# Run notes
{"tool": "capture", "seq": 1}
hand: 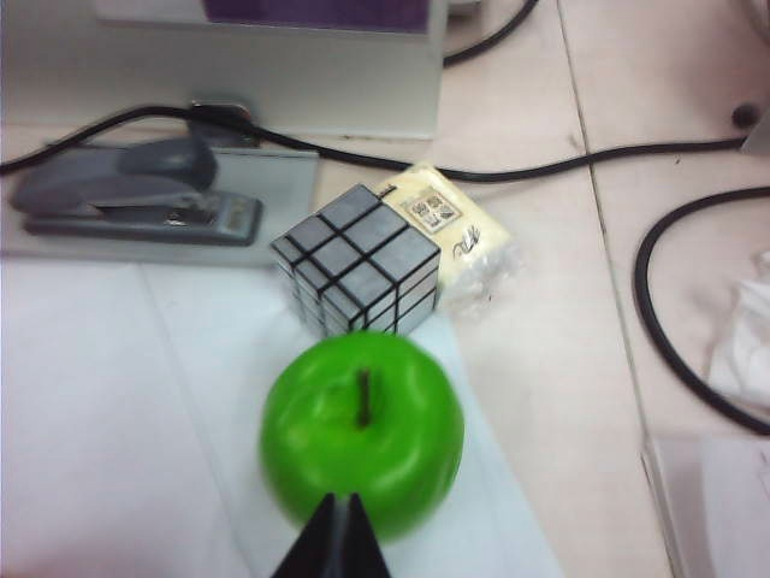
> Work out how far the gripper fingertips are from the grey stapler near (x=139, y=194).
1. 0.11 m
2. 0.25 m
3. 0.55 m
2. 0.25 m
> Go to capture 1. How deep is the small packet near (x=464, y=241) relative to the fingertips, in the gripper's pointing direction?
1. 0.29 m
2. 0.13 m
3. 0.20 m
3. 0.20 m
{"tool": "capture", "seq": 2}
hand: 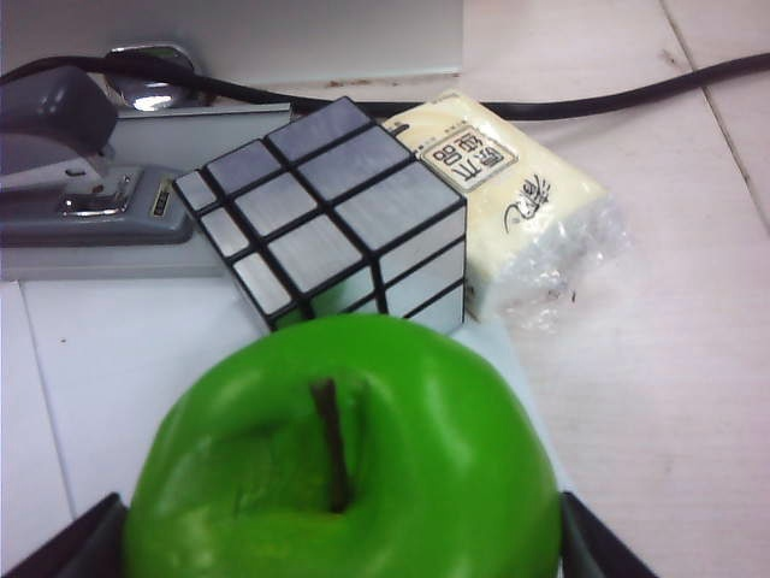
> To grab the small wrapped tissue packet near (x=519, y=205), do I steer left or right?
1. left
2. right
2. right
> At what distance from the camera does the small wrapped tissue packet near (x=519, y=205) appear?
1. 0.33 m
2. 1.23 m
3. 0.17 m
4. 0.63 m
3. 0.17 m
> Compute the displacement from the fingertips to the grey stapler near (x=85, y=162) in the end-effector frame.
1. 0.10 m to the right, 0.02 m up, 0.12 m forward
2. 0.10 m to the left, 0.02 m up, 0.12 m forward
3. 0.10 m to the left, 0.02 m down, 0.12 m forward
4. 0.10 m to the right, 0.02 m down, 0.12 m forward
2. 0.10 m to the left, 0.02 m up, 0.12 m forward
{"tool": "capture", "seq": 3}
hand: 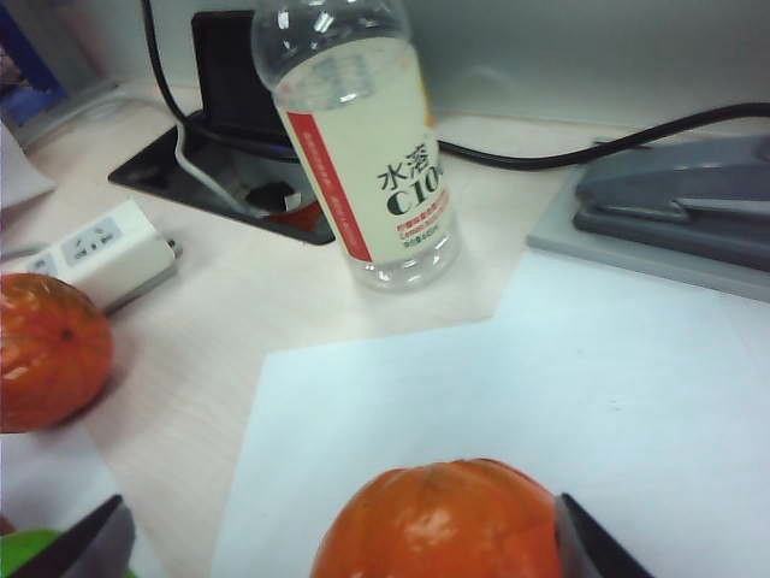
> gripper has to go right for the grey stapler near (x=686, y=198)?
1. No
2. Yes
2. Yes
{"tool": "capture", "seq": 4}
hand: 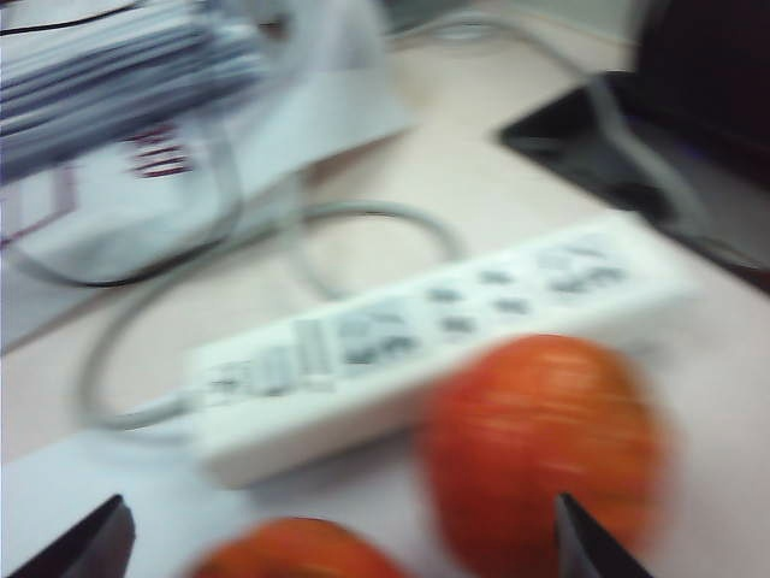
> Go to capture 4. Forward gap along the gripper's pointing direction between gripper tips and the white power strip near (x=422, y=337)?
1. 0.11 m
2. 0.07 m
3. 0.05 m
1. 0.11 m
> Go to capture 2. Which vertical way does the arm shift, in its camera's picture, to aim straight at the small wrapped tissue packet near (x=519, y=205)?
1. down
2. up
2. up
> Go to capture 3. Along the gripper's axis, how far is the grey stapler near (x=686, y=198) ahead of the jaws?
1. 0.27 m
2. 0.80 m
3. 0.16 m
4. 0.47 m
3. 0.16 m
